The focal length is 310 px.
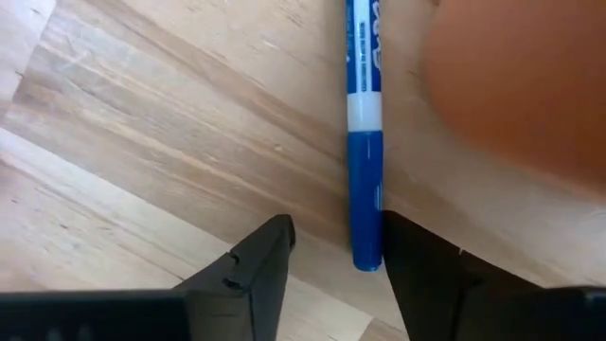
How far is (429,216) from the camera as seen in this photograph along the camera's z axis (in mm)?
116

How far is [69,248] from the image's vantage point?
0.106 metres

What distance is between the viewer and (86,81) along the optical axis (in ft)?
0.328

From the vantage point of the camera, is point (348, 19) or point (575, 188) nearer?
point (348, 19)

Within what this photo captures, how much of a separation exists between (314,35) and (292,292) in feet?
0.304

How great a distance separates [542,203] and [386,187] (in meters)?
0.063

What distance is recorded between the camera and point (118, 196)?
0.105 metres

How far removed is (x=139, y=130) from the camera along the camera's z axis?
0.103 metres

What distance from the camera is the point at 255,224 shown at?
11.0 cm

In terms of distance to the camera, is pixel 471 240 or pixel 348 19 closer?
pixel 348 19

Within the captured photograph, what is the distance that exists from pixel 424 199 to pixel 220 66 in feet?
0.287

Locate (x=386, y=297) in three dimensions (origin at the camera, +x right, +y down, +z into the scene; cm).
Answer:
(3.0, 4.9, 11.8)

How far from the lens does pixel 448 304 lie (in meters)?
0.064

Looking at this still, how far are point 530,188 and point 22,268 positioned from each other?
0.613 feet

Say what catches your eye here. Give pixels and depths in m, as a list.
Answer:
- blue marker (365, 142): 0.092 m

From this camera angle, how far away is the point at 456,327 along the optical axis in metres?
0.061

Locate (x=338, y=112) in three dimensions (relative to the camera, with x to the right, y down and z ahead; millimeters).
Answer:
(11, -21, 109)
